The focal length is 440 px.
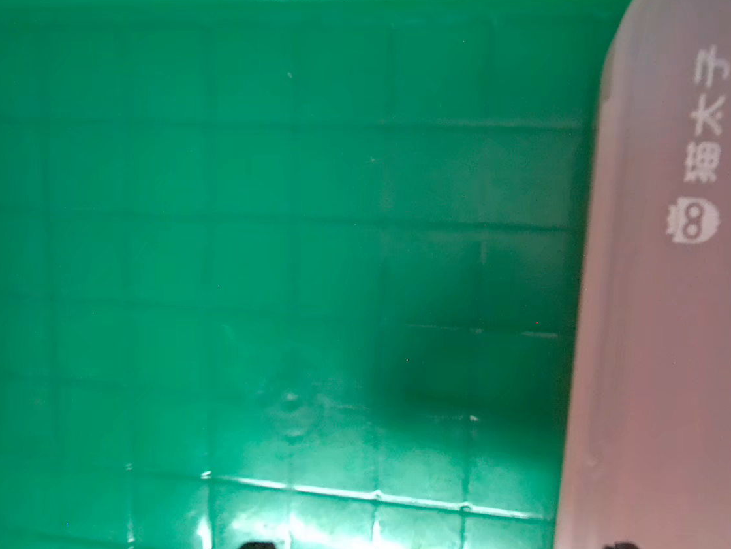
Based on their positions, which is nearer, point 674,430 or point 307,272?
point 674,430

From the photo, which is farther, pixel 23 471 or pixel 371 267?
pixel 23 471

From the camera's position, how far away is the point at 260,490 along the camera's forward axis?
143 mm

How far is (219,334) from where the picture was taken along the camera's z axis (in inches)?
5.78

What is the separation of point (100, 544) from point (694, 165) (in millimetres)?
207

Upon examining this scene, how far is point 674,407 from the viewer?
3.52 inches

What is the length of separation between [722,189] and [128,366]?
17.4cm

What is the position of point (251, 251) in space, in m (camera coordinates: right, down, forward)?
(-0.032, -0.005, 0.143)

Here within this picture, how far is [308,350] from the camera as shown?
0.453ft

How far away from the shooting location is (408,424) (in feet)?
0.42

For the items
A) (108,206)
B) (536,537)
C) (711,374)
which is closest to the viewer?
(711,374)

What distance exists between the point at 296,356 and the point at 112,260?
0.213 ft

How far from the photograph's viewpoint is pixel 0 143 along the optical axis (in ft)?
0.55

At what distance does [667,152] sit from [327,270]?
0.09m

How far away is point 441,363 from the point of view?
0.12 meters

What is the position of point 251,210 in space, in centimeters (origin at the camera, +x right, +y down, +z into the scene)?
(-3.2, -1.7, 14.3)

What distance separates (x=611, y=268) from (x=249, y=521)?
0.13 metres

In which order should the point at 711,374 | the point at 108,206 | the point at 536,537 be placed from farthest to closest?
the point at 108,206
the point at 536,537
the point at 711,374

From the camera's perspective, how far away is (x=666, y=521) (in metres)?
0.09

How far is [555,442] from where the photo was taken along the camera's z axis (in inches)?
4.52

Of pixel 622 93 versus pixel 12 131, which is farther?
pixel 12 131

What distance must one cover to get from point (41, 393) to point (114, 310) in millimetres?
39

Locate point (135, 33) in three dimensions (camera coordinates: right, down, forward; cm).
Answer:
(-6.4, -6.4, 15.2)
